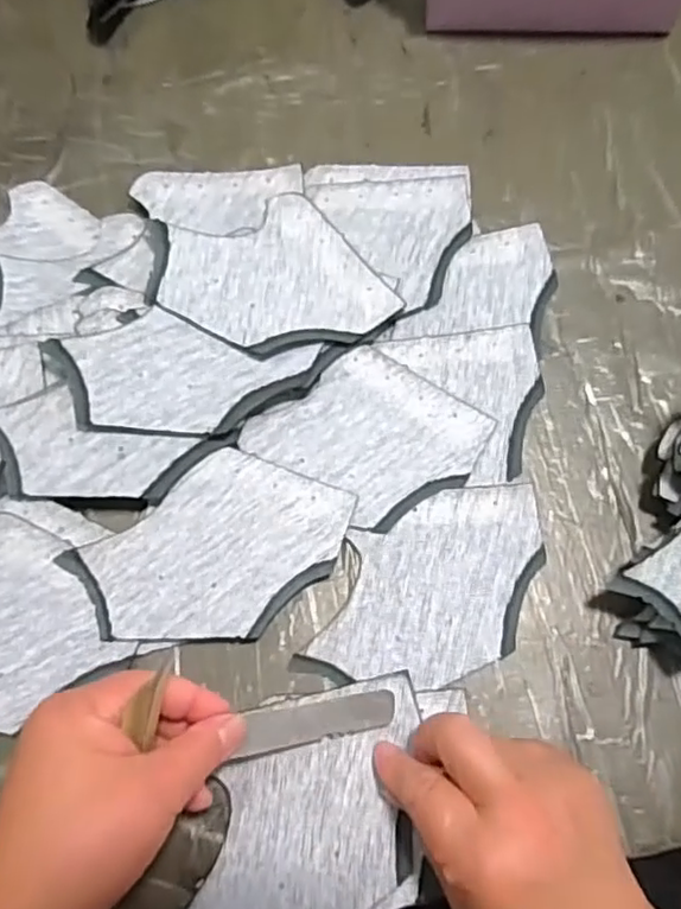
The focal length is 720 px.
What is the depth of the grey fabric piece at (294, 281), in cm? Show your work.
Opposite edges: (158, 302), (376, 274)
Physical span ≈ 12.8 cm
Span in pixels = √((376 - 158)² + (302 - 274)²) = 220 px
Distance from the camera = focal length × physical span / span in pixels = 720 × 12.8 / 220 = 41.9 cm
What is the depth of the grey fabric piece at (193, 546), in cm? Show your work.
Opposite edges: (110, 638), (328, 486)
Physical span ≈ 13.7 cm
Span in pixels = √((328 - 110)² + (638 - 486)²) = 266 px
Distance from the camera = focal length × physical span / span in pixels = 720 × 13.7 / 266 = 37.1 cm
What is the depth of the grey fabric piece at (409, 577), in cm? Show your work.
Opposite edges: (300, 656), (530, 484)
Physical span ≈ 14.9 cm
Span in pixels = √((530 - 300)² + (656 - 484)²) = 287 px
Distance from the camera = focal length × physical span / span in pixels = 720 × 14.9 / 287 = 37.4 cm
